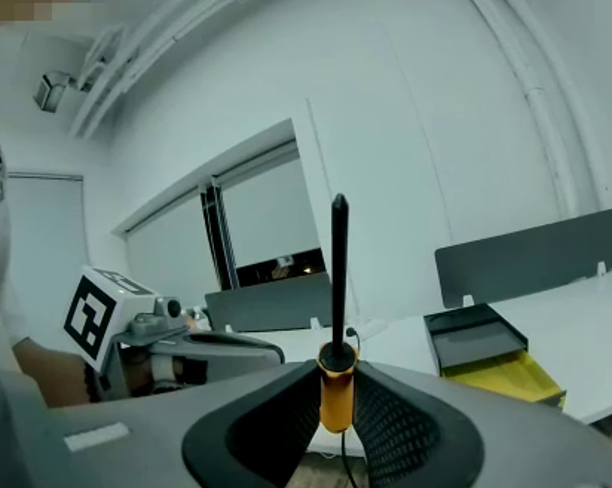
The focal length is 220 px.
* **the surface at (193, 200) depth (from camera) (m):** 1.57
* **the surface at (190, 68) observed depth (m):** 1.45
* **camera range to the surface at (306, 242) (m):** 1.24
* **the surface at (257, 322) distance to camera (m):** 1.10
* **viewer distance to the surface at (223, 150) (m):** 1.27
* **camera-to-surface at (517, 340) distance (m):** 0.33
* **depth of the surface at (265, 82) (m):** 1.14
* **the surface at (306, 242) / the surface at (257, 322) distance (m):** 0.50
